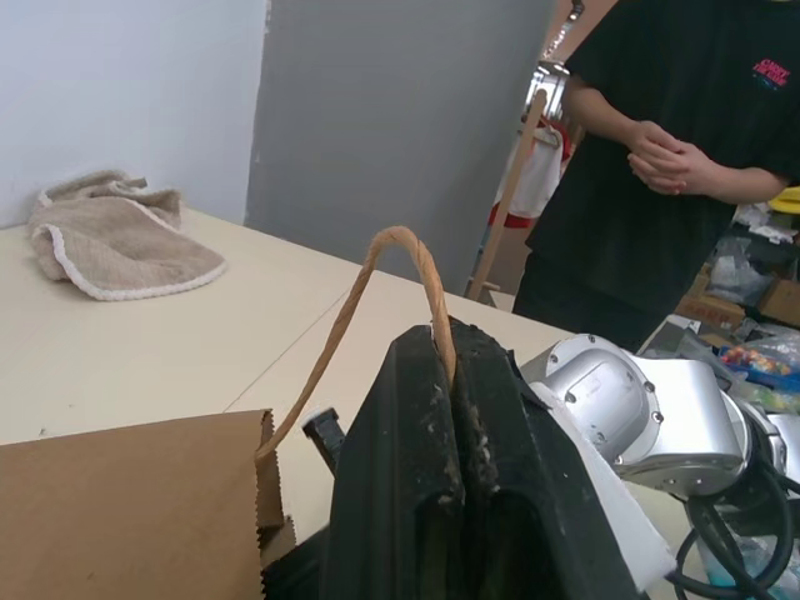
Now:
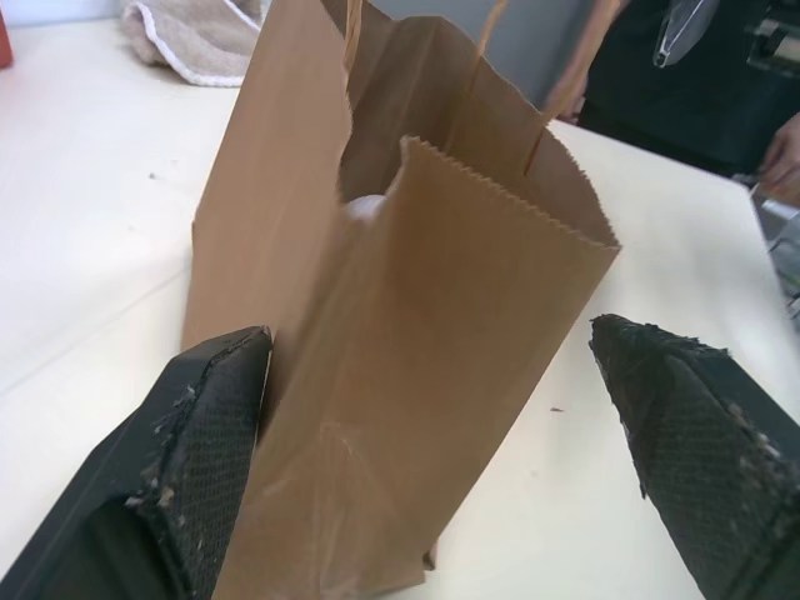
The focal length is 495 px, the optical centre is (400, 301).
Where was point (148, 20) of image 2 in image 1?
[57, 241]
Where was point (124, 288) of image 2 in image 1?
out of view
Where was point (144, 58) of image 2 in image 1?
[50, 275]
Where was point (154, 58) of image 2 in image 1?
[60, 276]
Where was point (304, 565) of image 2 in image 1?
out of view
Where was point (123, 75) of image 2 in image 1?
[25, 296]
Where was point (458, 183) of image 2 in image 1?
moved
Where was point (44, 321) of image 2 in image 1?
out of view
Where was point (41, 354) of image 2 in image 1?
out of view
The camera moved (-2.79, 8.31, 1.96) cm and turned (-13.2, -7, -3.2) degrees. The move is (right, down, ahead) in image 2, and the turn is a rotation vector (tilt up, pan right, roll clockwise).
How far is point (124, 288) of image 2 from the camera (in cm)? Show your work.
In image 1: out of view, so can't triangulate
Estimated depth ≈ 26.7 cm
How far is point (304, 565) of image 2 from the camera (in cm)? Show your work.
In image 1: out of view, so can't triangulate
Estimated depth ≈ 12.6 cm
